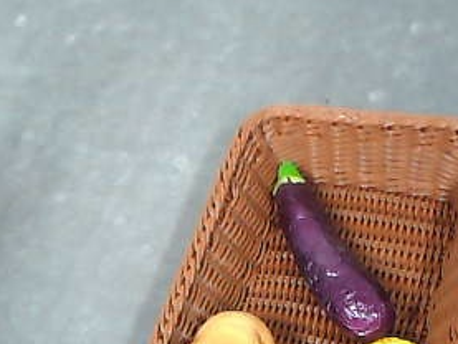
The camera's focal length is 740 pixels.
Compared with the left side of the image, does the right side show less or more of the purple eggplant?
more
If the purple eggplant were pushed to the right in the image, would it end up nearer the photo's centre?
no
